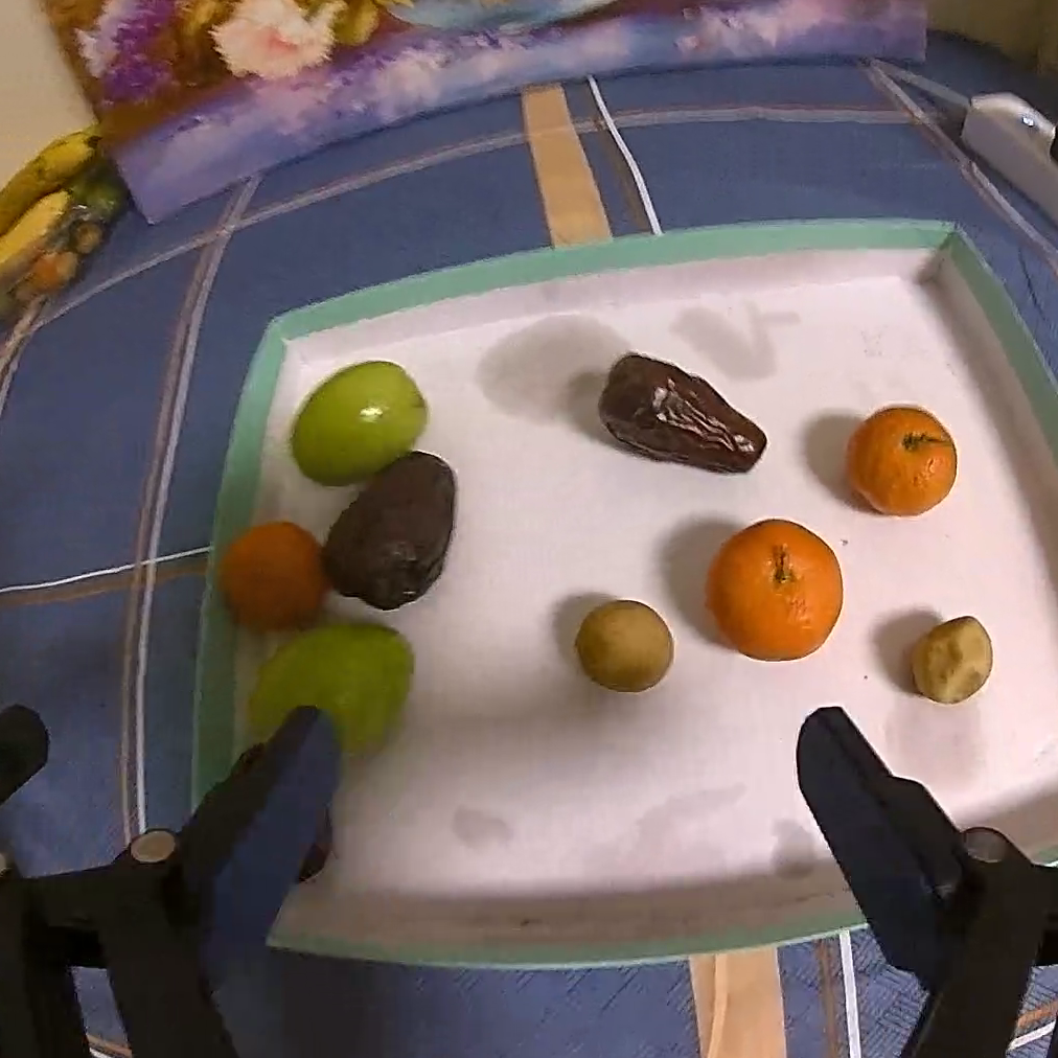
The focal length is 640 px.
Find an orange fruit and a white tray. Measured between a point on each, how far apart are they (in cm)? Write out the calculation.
Orange fruit: at (773, 583), depth ≈ 15.8 cm
White tray: at (534, 815), depth ≈ 17.3 cm
Offset in the image plane ≈ 9.2 cm
Depth offset = 17.3 − 15.8 = 1.5 cm
Total distance = √(offset in the image plane² + depth offset²) = √(9.2² + 1.5²) = 9.3 cm
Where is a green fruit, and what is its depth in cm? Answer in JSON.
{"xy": [360, 419], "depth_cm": 20.1}
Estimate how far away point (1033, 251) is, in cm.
22.6
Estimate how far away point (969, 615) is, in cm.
17.4
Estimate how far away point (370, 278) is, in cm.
27.4
